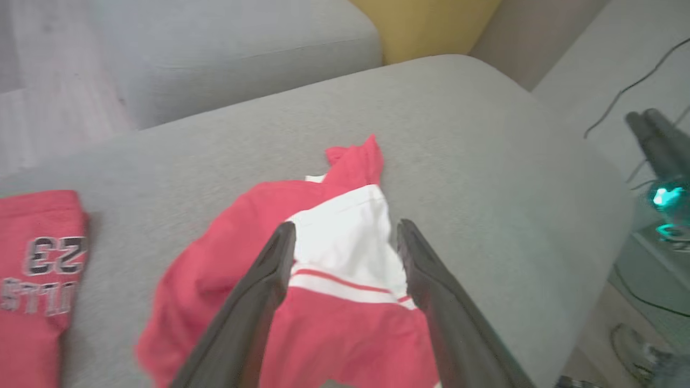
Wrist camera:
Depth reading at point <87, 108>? 0.739 meters
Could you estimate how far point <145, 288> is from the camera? 0.208 meters
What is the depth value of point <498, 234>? 0.319 meters
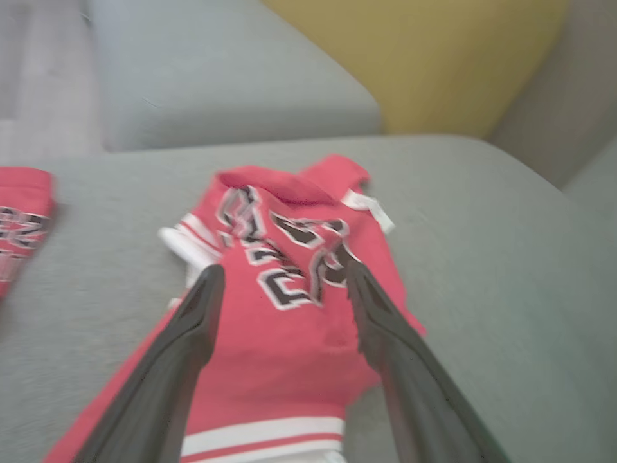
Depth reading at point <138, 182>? 0.310 meters
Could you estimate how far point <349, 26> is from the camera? 0.872 meters
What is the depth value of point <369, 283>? 0.093 meters
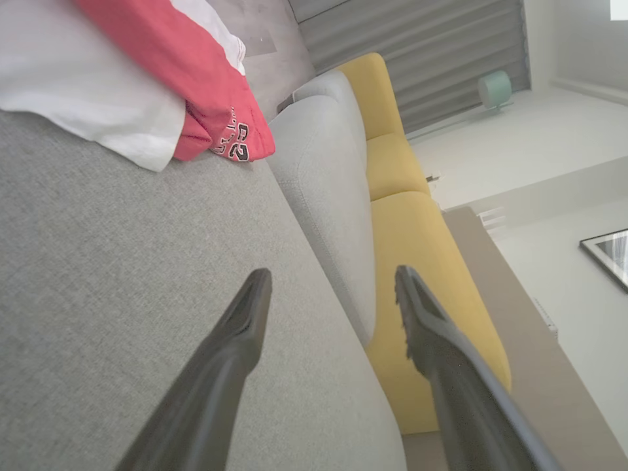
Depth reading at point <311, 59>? 3.472 meters
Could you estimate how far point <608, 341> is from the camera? 1.243 meters
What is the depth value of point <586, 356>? 1.219 meters
